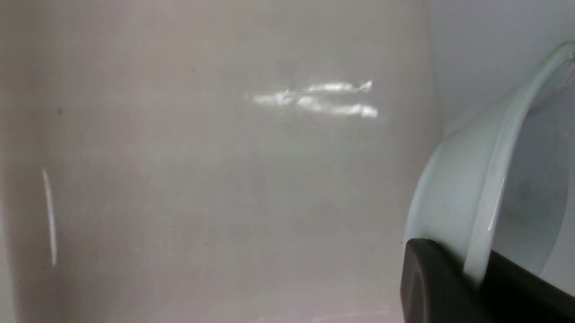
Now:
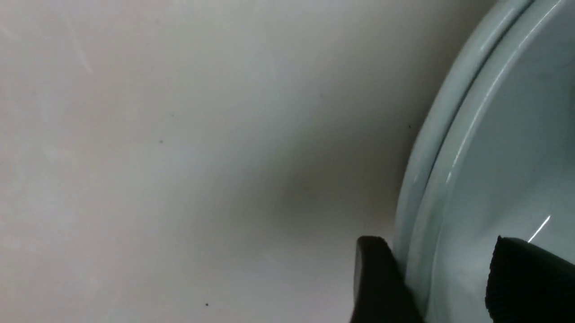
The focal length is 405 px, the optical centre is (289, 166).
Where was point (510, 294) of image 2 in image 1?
on the gripper
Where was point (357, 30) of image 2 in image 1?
[303, 81]
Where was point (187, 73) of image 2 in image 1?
[247, 86]
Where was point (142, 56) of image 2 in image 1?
[236, 79]
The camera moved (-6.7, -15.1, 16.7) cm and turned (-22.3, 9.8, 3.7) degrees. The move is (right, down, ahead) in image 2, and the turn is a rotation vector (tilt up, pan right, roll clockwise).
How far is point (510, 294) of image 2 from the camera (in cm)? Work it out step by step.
Same point in image 1: it moves with the camera, so can't triangulate
Estimated depth ≈ 10.8 cm
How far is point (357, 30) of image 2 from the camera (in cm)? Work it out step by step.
Same point in image 1: (303, 81)
Lens distortion: small
Without the rotation = (303, 81) rotated by (22.3, -9.8, -3.7) degrees = (216, -110)
Parallax in x = 216 - 357 = -141 px
Pixels from centre = 216 - 289 = -73 px
Depth = (focal length × move right - pixels from centre × move ahead) / parallax = (405 × (-6.7) - (-73) × 16.7) / (-141) = (-2713.5 - (-1219.1)) / (-141) = -1494.4 / (-141) = 10.6 cm
